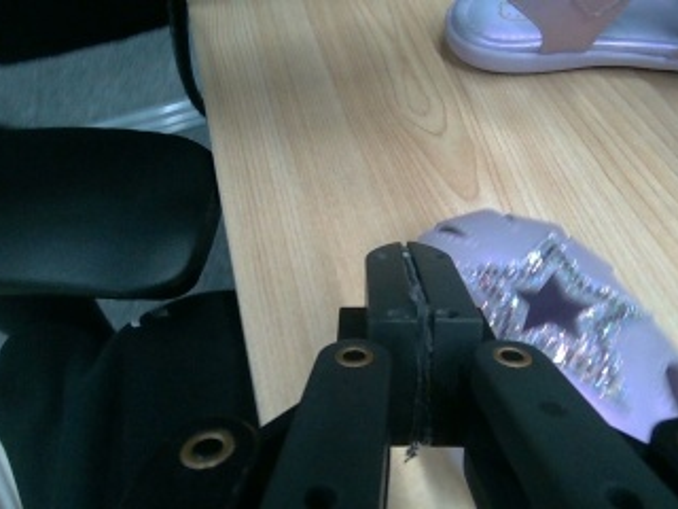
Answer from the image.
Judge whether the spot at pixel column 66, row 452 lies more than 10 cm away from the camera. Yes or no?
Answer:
Yes
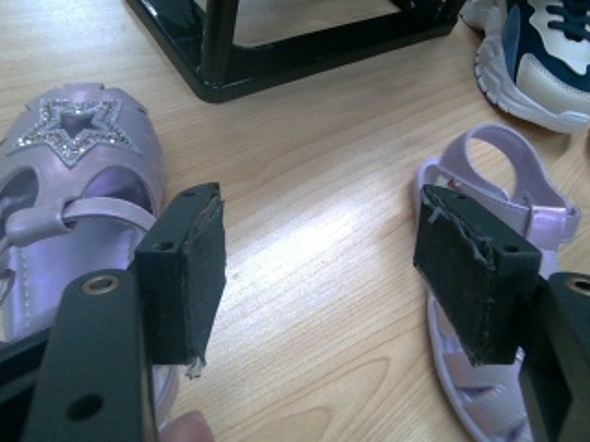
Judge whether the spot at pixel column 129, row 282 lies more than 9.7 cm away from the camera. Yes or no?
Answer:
No
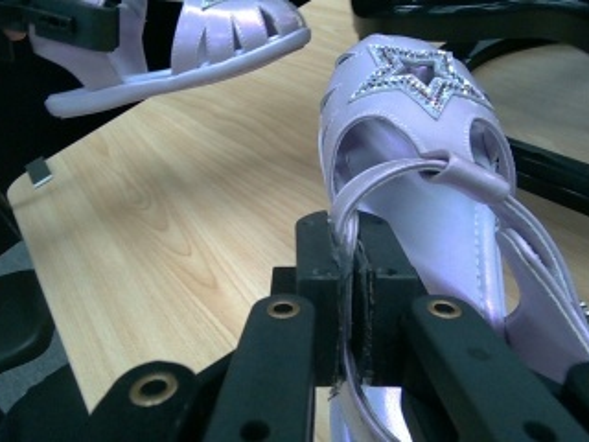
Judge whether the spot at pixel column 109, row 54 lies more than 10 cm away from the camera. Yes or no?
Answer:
Yes
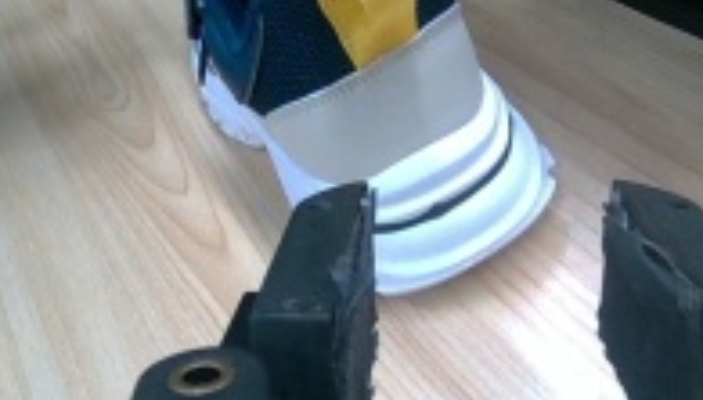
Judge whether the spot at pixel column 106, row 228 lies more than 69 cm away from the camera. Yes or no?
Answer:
No
